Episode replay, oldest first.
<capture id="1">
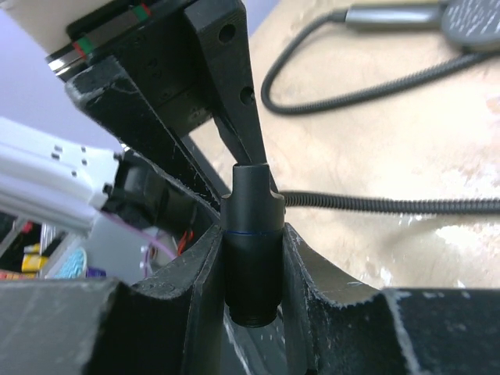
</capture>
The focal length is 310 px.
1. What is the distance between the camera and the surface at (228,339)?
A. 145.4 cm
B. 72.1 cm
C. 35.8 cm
C. 35.8 cm
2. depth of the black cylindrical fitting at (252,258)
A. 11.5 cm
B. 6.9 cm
A. 11.5 cm
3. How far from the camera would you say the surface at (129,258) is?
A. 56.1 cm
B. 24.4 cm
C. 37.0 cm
A. 56.1 cm
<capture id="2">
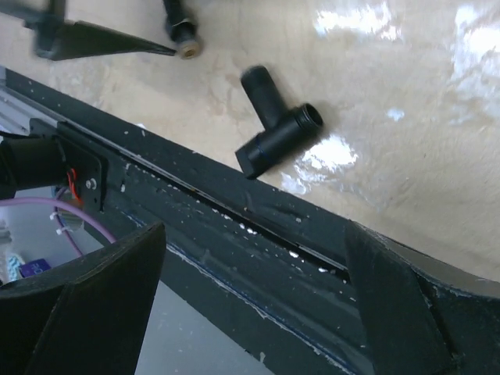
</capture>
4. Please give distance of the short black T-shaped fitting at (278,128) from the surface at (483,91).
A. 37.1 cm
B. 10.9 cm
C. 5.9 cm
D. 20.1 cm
B. 10.9 cm
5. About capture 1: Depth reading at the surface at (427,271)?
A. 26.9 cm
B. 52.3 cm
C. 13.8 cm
A. 26.9 cm
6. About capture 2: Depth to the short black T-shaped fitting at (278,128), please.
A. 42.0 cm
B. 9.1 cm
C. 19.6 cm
C. 19.6 cm
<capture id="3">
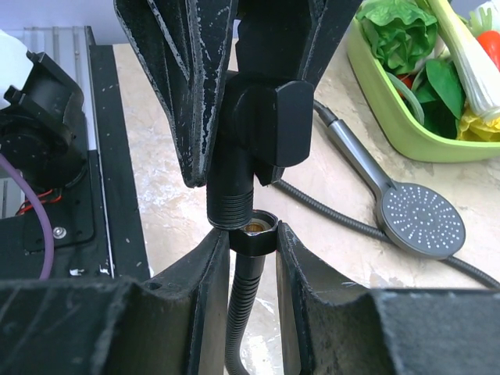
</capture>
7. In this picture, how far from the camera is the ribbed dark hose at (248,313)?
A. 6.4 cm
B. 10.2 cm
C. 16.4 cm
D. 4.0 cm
C. 16.4 cm
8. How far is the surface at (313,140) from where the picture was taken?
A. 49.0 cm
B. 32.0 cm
A. 49.0 cm
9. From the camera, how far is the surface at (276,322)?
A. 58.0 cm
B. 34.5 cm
B. 34.5 cm
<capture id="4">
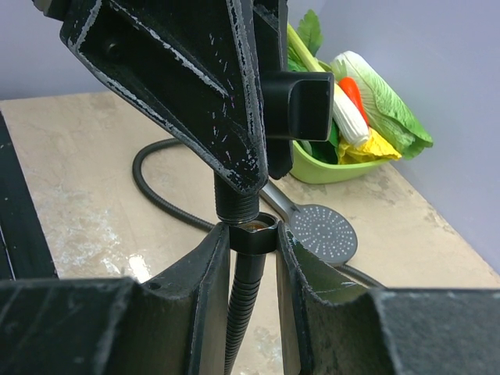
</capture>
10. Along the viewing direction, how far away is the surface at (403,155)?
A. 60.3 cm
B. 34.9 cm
A. 60.3 cm
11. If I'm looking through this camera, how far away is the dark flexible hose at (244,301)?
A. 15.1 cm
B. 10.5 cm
A. 15.1 cm
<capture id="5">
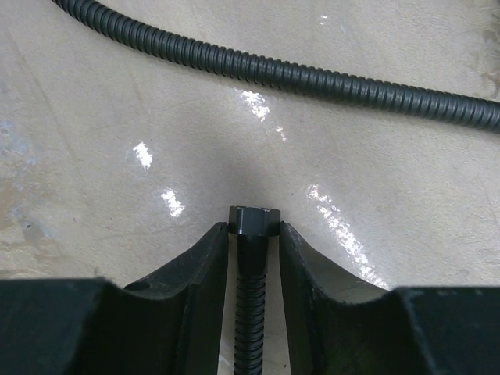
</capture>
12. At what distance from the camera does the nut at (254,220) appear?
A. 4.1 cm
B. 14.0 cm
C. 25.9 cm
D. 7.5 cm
B. 14.0 cm
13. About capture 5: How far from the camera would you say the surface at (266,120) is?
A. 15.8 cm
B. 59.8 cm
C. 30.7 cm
A. 15.8 cm
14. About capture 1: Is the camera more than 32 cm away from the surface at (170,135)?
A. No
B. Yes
A. No
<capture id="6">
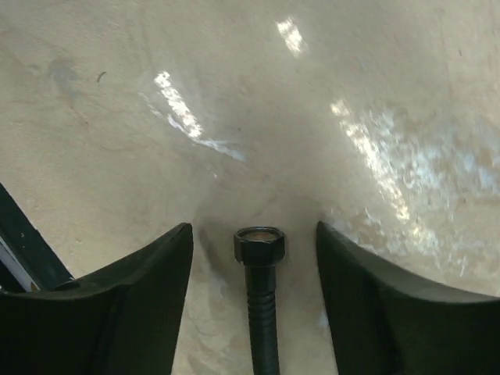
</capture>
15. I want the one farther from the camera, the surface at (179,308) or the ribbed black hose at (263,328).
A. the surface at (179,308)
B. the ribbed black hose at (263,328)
B. the ribbed black hose at (263,328)
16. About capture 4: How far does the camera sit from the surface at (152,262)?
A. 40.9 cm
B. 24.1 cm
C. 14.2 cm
A. 40.9 cm
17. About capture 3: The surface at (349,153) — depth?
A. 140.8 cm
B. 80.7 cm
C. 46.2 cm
C. 46.2 cm
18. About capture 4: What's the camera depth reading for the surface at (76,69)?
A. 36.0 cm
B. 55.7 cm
B. 55.7 cm
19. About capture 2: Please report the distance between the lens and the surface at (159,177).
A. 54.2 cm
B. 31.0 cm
B. 31.0 cm
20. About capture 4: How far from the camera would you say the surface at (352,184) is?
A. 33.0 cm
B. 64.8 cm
B. 64.8 cm
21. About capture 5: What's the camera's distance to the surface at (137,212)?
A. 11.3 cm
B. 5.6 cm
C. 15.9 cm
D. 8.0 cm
C. 15.9 cm
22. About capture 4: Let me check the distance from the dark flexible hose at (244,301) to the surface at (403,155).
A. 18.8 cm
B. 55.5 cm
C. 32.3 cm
B. 55.5 cm
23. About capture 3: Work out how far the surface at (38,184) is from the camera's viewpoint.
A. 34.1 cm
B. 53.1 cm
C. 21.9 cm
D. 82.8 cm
A. 34.1 cm
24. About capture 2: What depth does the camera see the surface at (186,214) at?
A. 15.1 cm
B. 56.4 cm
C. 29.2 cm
C. 29.2 cm
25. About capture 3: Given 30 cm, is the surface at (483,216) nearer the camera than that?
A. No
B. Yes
A. No
